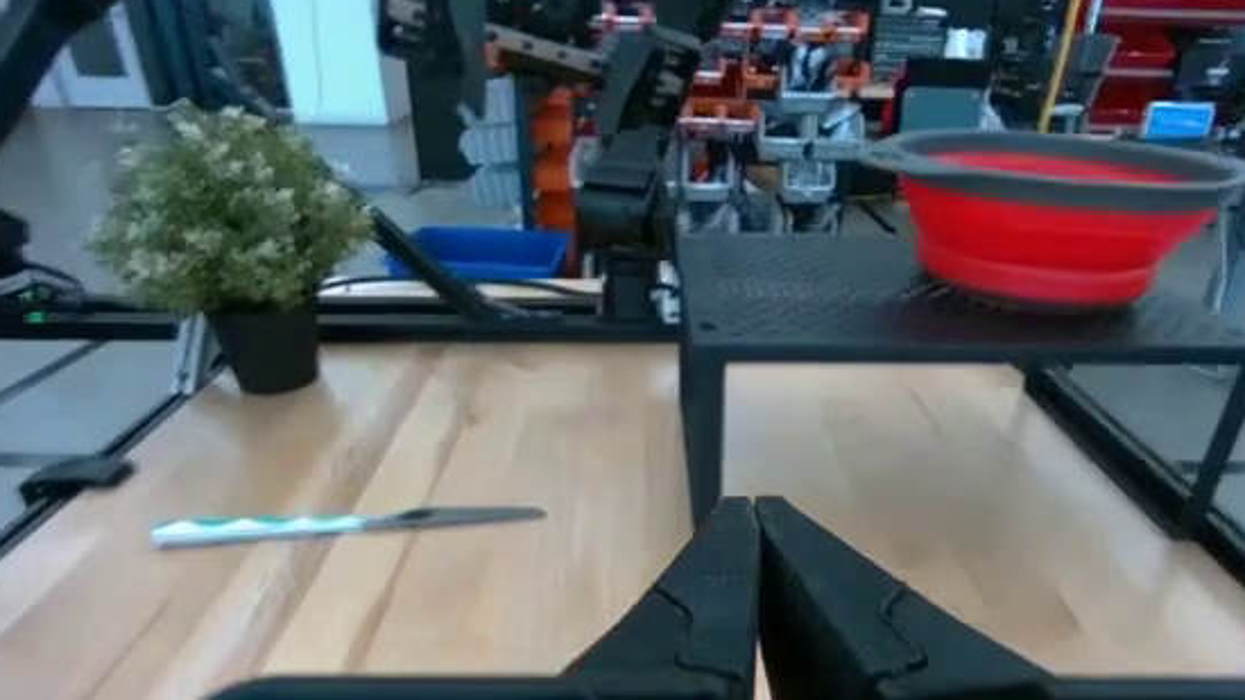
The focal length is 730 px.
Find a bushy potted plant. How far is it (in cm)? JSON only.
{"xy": [234, 223], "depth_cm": 50.6}
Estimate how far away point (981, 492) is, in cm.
50.5
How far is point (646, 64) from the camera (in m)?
0.425
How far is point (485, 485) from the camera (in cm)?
49.5
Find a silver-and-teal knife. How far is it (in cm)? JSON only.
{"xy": [259, 528], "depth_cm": 44.0}
